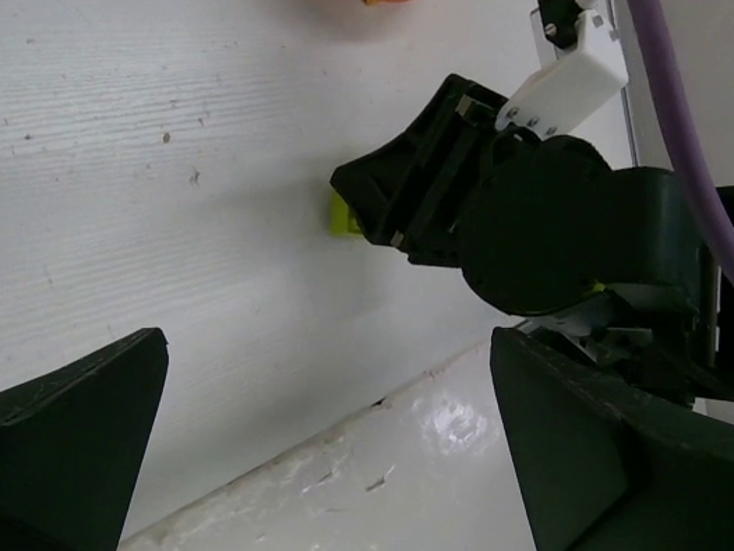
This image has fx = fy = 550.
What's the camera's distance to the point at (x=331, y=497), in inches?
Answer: Approximately 14.7 inches.
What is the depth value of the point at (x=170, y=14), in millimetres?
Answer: The camera is 311 millimetres from the point at (x=170, y=14).
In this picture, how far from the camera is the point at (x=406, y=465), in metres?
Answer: I'd estimate 0.418 metres.
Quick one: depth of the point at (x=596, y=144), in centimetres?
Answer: About 61.9 centimetres.
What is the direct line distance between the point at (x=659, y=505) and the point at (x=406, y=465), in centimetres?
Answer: Estimated: 36.6 centimetres.
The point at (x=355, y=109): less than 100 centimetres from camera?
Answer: yep
